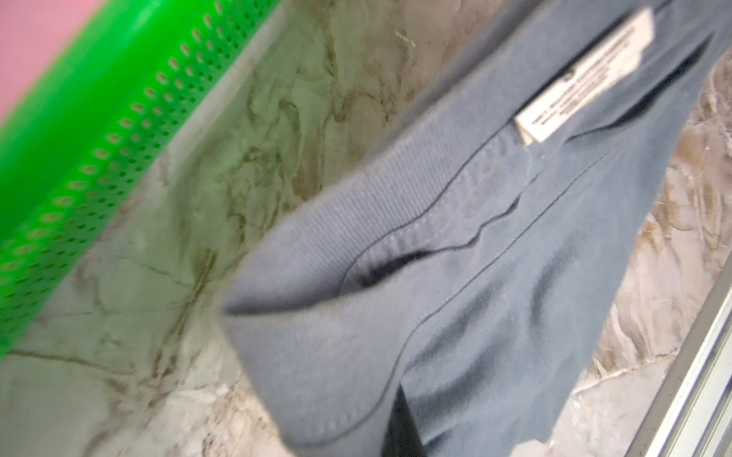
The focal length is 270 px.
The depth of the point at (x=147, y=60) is 0.113 meters.
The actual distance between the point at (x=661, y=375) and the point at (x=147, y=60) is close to 0.379 meters.
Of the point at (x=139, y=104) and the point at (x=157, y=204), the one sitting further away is the point at (x=157, y=204).
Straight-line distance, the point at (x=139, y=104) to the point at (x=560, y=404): 0.303 meters.
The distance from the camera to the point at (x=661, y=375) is 0.207 meters.
